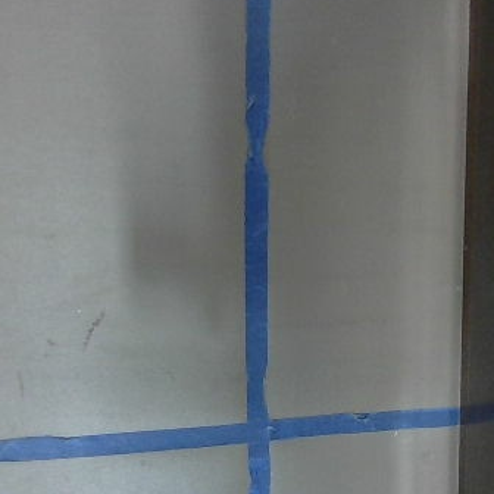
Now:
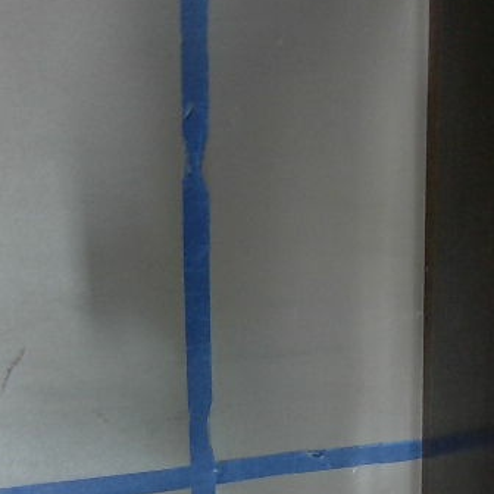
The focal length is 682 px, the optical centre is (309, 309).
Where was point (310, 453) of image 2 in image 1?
[356, 416]
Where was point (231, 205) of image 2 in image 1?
[288, 186]
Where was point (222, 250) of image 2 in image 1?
[279, 227]
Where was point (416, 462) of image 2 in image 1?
[455, 428]
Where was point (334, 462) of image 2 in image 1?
[378, 425]
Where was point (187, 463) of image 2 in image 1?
[244, 420]
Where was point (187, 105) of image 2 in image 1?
[250, 97]
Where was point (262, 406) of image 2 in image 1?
[312, 370]
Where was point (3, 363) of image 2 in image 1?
[86, 324]
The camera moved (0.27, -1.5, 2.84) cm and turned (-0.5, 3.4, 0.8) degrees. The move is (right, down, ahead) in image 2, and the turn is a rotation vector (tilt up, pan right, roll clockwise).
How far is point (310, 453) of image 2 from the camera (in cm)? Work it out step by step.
In image 1: (356, 416)
Lens distortion: small
With the camera's turn undone = (356, 416) rotated by (0.5, -3.4, -0.8) degrees = (317, 409)
Disparity in y = 409 - 453 = -44 px
Pixels from centre = 409 - 309 = 100 px
Depth = (focal length × move down - pixels from centre × move ahead) / disparity = (682 × (-1.5) - 100 × 2.84) / (-44) = (-1023 - 284) / (-44) = -1307 / (-44) = 29.7 cm
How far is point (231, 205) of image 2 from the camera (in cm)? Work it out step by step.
In image 1: (288, 186)
Lens distortion: small
With the camera's turn undone = (288, 186) rotated by (0.5, -3.4, -0.8) degrees = (246, 180)
Disparity in y = 180 - 205 = -25 px
Pixels from centre = 180 - 309 = -129 px
Depth = (focal length × move down - pixels from centre × move ahead) / disparity = (682 × (-1.5) - (-129) × 2.84) / (-25) = (-1023 - (-366.36)) / (-25) = -656.64 / (-25) = 26.3 cm
